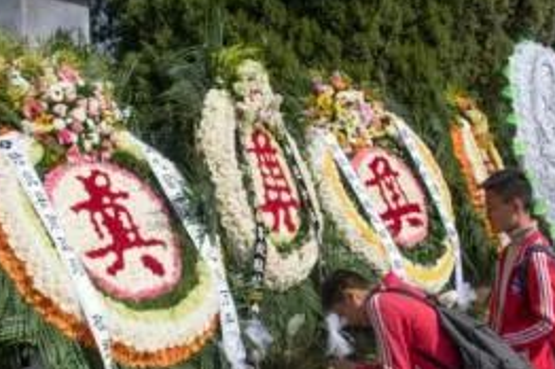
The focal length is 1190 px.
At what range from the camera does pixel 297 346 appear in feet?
23.0

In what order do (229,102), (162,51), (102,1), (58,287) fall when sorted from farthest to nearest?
(102,1), (162,51), (229,102), (58,287)

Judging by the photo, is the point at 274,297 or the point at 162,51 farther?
the point at 162,51

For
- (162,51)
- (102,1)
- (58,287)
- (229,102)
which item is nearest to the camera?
(58,287)

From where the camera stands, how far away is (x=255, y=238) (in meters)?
5.62

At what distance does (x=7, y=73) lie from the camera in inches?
197

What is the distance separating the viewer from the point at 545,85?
701 cm

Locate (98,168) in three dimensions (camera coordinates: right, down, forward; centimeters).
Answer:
(-77, -7, 515)

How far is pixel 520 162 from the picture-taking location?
6.68m

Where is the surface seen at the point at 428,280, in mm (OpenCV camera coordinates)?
(882, 562, 6908)

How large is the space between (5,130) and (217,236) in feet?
3.61

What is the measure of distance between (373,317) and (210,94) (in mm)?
1891

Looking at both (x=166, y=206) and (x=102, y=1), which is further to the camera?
(x=102, y=1)

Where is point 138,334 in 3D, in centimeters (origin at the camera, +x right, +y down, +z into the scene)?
(-56, 60, 474)

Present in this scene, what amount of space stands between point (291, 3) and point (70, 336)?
551 centimetres

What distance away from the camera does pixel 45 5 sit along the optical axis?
6.20m

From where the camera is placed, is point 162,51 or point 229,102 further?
point 162,51

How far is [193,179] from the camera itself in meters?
5.73

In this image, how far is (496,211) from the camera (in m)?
4.94

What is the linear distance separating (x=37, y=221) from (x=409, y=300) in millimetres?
1494

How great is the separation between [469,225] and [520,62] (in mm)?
1969

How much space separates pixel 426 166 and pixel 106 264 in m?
3.11

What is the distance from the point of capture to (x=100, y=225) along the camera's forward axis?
16.3 ft
